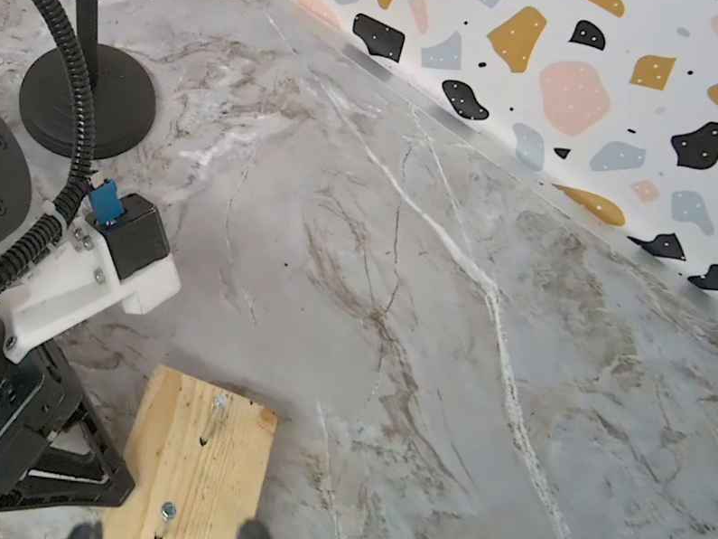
- point column 601, row 243 distance from point column 280, row 206 (centimetres): 26.7
- point column 280, row 206 depth (centimetres): 48.6
- point column 564, row 105 depth estimate (centimetres): 58.3
- point column 223, row 27 camera distance (centimetres): 56.1
- point column 119, row 252 observed depth (centimetres): 27.0
